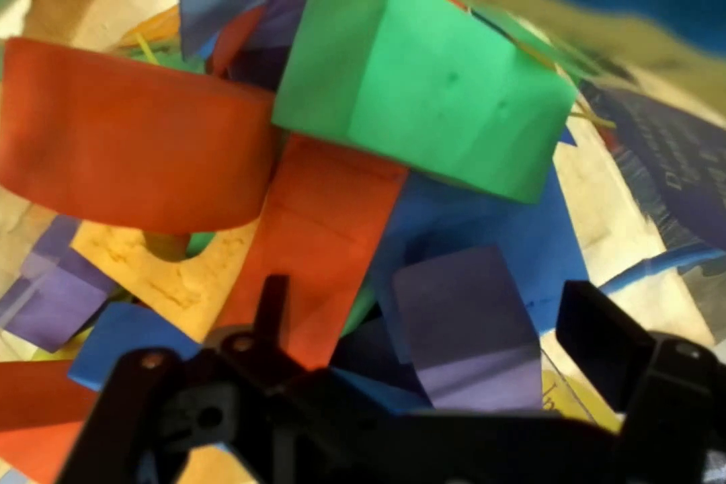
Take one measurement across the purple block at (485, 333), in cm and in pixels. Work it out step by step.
Physical span ≈ 3.7 cm
Endpoints: (410, 353), (531, 322)
Span in the image = √((531 − 410)² + (353 − 322)²) = 125 px
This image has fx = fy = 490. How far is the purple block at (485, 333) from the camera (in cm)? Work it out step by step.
Distance = focal length × physical span ÷ span in the image = 490 × 3.7 ÷ 125 = 14.5 cm
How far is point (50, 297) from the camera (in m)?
0.22
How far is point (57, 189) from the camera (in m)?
0.12
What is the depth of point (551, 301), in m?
0.17
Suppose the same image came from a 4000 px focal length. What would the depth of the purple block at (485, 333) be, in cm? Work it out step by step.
Distance = focal length × physical span ÷ span in the image = 4000 × 3.7 ÷ 125 = 118.4 cm
